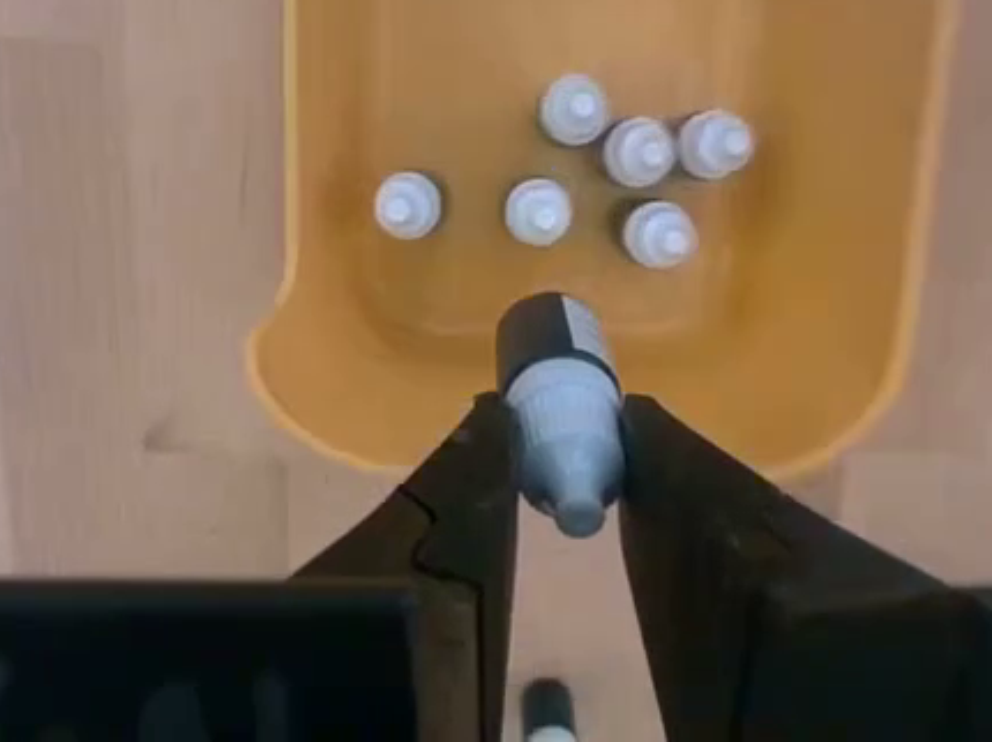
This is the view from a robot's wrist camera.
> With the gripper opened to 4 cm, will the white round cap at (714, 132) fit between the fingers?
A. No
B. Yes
B
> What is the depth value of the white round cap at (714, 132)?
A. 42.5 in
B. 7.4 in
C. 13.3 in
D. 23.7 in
B
